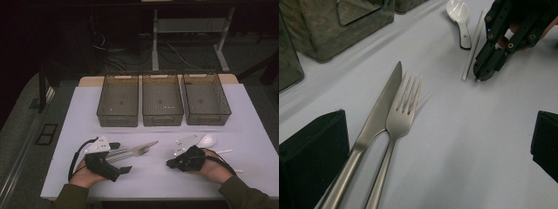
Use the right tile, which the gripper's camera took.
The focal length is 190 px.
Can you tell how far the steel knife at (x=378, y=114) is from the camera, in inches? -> 7.2 in, roughly.
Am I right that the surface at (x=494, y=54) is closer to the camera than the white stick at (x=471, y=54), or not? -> Yes.
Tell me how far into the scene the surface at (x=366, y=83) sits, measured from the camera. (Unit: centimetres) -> 21.0 cm, roughly.
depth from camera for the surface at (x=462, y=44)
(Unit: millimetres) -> 282 mm from the camera.
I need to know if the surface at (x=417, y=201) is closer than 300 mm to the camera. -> Yes.
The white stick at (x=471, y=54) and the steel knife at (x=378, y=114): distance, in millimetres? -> It comes to 166 mm.
